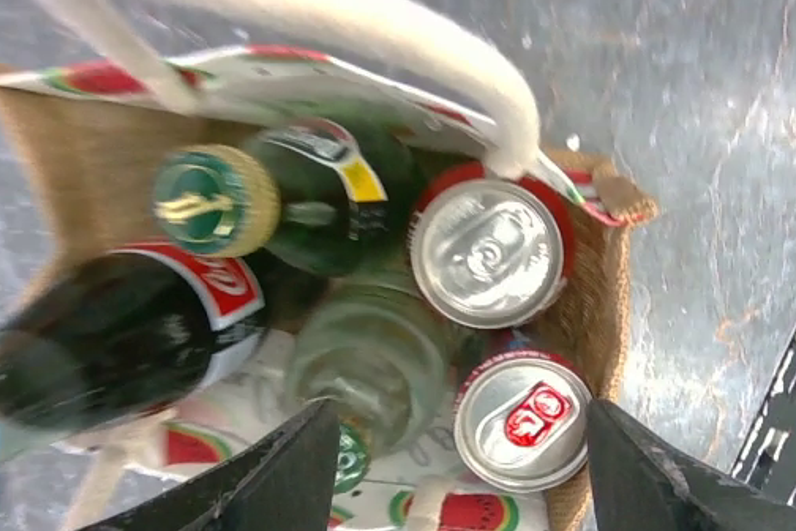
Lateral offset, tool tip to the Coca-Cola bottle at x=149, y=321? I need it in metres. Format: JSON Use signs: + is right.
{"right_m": -0.091}
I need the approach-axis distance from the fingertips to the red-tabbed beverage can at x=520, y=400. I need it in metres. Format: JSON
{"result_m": 0.036}
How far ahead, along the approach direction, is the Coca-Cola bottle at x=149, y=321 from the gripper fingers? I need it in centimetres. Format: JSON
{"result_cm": 3.6}
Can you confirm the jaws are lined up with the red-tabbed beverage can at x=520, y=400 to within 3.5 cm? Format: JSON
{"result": false}
